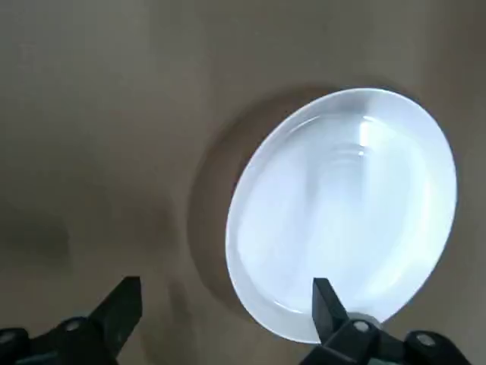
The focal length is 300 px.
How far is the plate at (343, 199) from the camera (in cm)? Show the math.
Real span ≈ 18.3 cm
Opposite edges: (281, 335), (400, 95)
Apparent span = √((400 − 281)² + (335 − 95)²) = 268 px
Depth = focal length × real span / apparent span = 300 × 18.3 / 268 = 20.5 cm
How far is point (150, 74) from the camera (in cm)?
16.1
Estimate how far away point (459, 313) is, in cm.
29.8
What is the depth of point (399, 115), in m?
0.205
